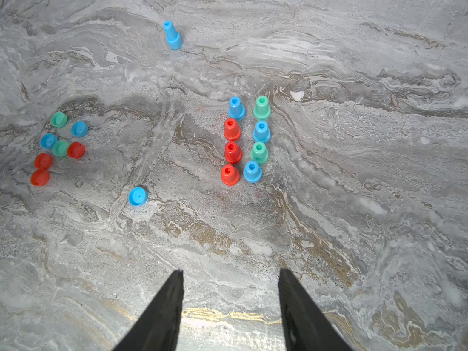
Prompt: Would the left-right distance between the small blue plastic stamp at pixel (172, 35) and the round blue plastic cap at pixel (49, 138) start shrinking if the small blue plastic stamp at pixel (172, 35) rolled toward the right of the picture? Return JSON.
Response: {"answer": "no"}

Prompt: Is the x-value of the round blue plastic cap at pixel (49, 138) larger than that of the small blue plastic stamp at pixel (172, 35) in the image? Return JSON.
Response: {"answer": "no"}

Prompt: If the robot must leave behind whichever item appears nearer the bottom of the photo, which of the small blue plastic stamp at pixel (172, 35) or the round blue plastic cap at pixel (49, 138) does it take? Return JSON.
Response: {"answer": "the small blue plastic stamp"}

